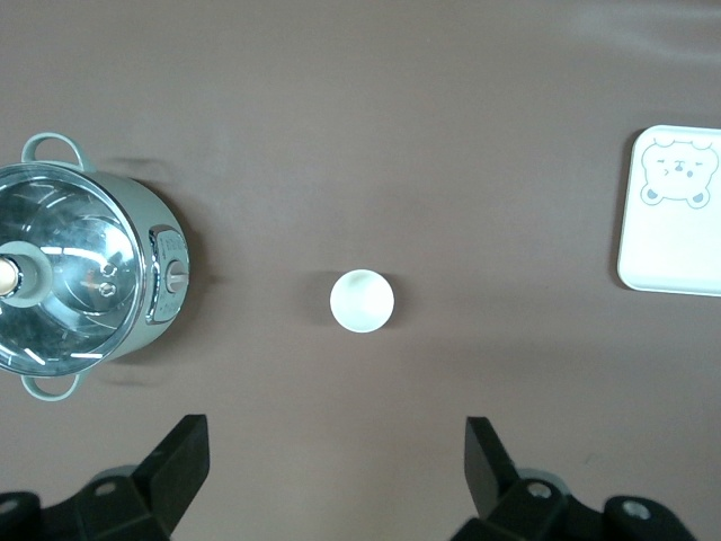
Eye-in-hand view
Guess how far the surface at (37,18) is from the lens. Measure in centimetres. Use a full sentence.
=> Measured from the camera, the surface at (37,18) is 59.3 centimetres away.
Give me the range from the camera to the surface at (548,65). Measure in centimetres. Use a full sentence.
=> The surface at (548,65) sits 58.3 centimetres from the camera.
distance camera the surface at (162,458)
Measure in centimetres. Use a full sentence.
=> From where the picture was taken, the surface at (162,458) is about 12.0 centimetres away.
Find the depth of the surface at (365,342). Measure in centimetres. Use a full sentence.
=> The surface at (365,342) lies at roughly 62.2 centimetres from the camera.
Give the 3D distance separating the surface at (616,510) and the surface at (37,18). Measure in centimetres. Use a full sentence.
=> Between the surface at (616,510) and the surface at (37,18), the distance is 81.2 centimetres.
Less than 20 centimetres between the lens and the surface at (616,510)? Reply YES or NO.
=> YES
